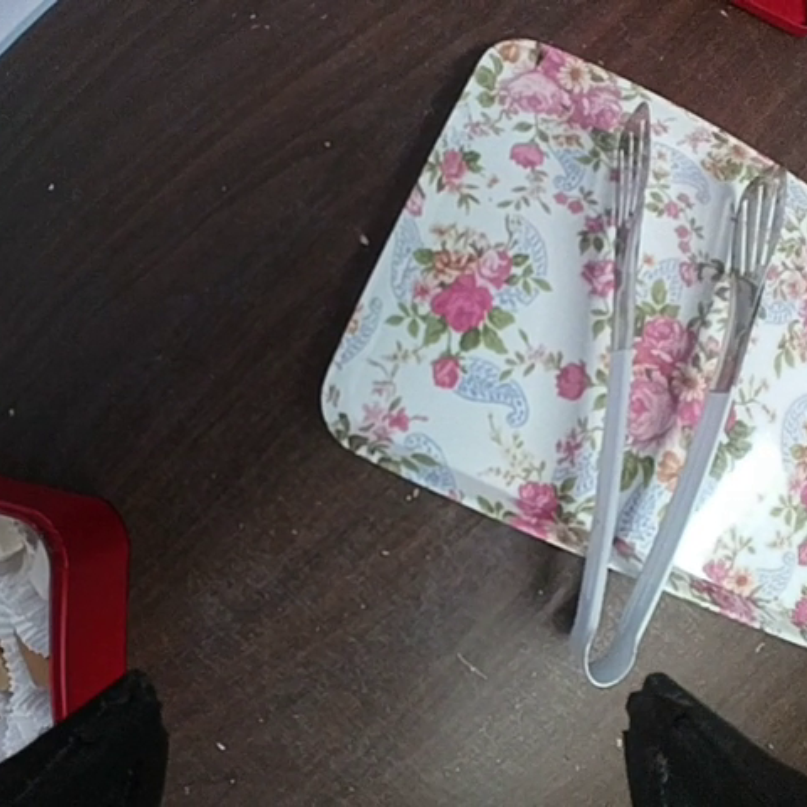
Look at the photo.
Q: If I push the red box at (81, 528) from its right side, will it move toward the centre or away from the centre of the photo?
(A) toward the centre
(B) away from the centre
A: B
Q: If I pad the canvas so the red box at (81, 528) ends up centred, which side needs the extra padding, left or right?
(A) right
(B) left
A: B
